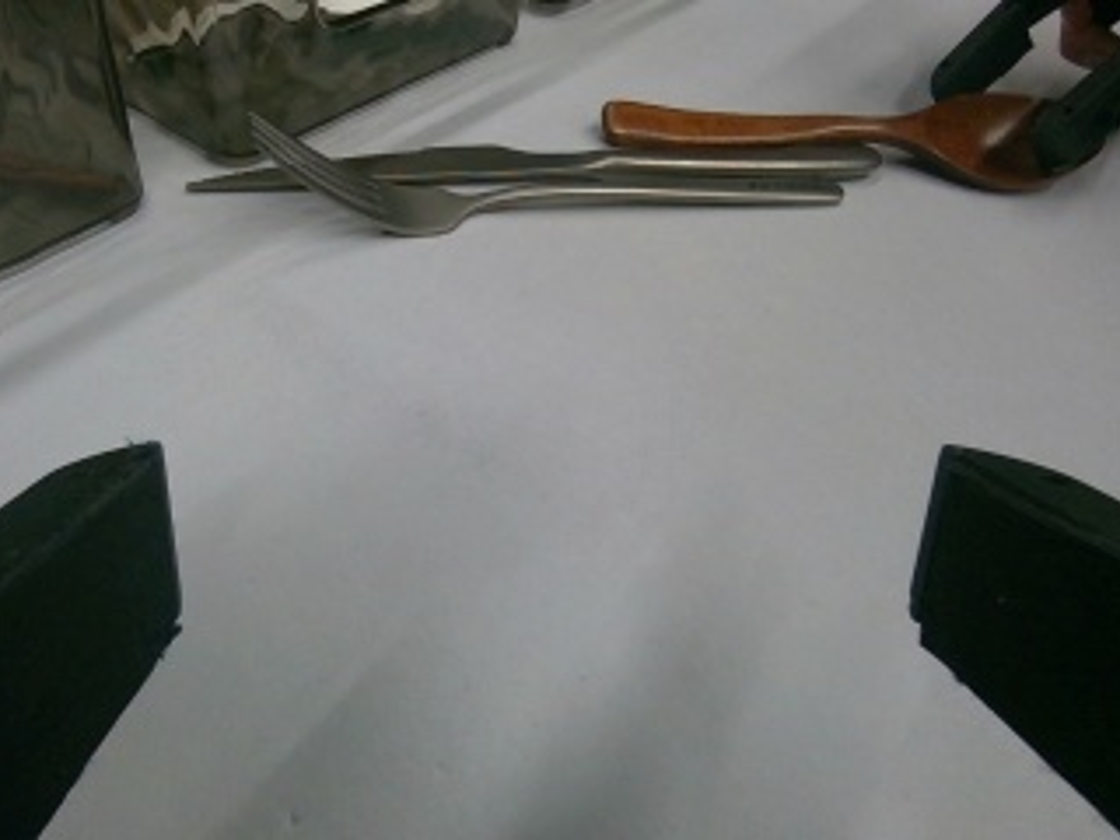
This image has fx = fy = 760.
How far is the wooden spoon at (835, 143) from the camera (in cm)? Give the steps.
Physical size ≈ 15.0 cm
Edges: (610, 143), (1030, 143)
Size in the image = 1030 − 610 = 420 px
Distance from the camera = focal length × physical size ÷ size in the image = 760 × 15.0 ÷ 420 = 27.1 cm
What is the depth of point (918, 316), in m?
0.219
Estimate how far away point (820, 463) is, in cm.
17.7
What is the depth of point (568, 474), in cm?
16.6
